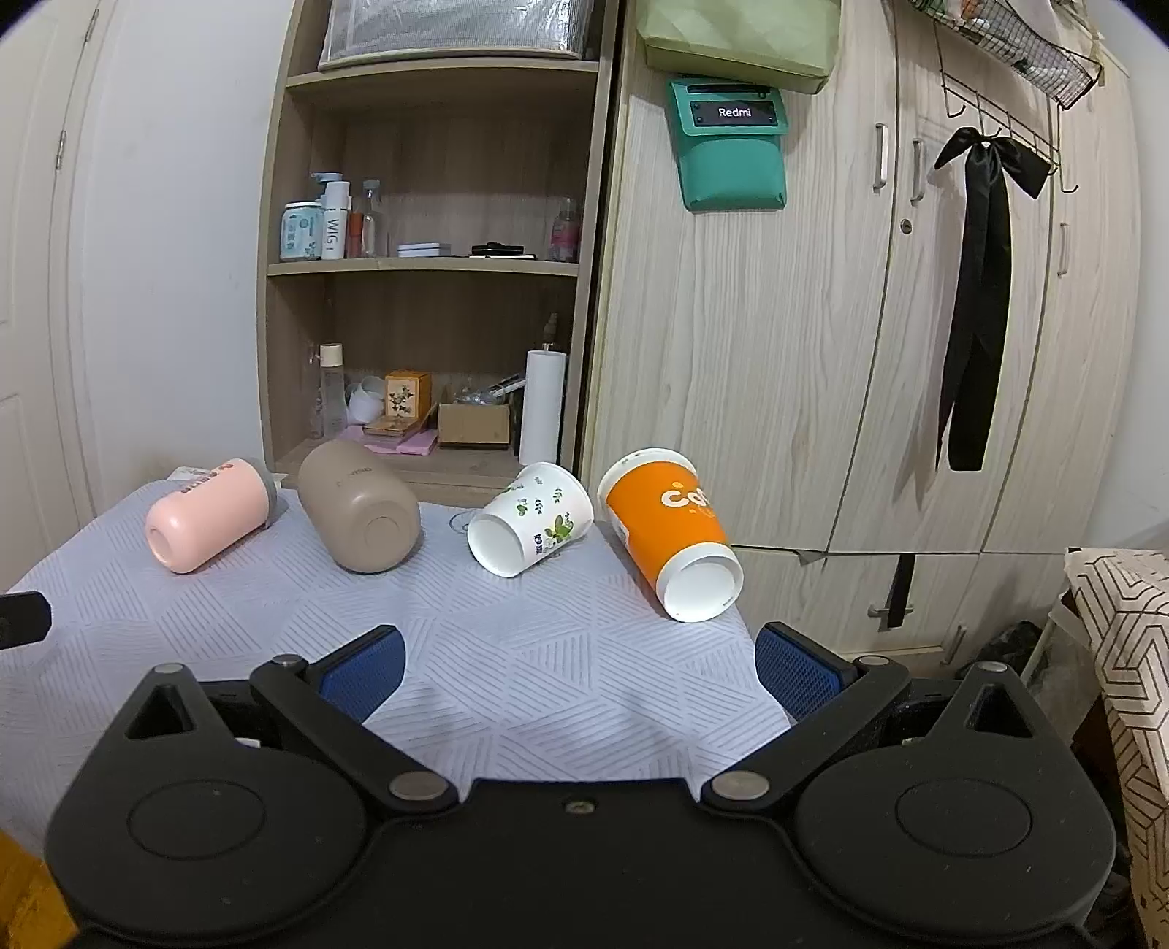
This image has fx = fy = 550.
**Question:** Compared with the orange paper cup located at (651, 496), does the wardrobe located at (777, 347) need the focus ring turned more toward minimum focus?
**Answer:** no

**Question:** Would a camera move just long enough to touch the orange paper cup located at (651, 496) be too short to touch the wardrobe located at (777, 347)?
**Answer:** yes

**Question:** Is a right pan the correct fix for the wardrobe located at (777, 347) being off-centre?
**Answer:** yes

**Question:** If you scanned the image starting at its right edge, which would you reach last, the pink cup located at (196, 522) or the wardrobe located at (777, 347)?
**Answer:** the pink cup

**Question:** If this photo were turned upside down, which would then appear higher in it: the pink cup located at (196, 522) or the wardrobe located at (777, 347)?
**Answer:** the pink cup

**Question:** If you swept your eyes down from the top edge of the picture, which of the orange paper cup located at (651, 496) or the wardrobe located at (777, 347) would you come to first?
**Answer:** the wardrobe

